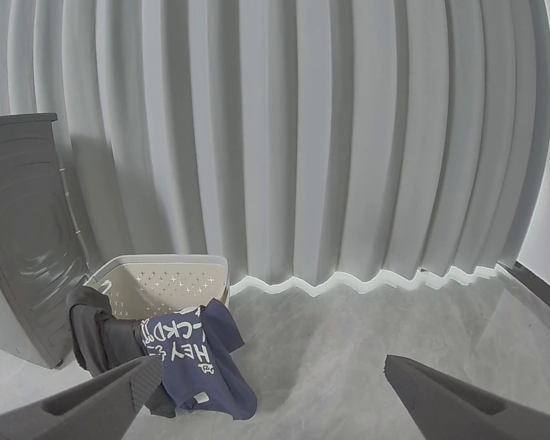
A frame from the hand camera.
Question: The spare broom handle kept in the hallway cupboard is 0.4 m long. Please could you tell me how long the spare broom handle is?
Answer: 0.4 m

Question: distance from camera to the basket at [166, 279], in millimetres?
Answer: 679 mm.

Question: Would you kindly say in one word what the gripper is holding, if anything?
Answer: Nothing

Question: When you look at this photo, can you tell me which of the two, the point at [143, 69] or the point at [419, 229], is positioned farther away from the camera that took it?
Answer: The point at [419, 229].

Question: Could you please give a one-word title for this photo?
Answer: Laundry

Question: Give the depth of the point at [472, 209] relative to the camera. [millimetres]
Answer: 970 mm.

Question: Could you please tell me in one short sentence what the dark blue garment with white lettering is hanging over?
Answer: It is hanging over the front edge of the light-coloured basket.

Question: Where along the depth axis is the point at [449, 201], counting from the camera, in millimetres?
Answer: 957 mm.

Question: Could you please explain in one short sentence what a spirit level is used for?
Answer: A spirit level is used to check whether a surface is perfectly horizontal or vertical.

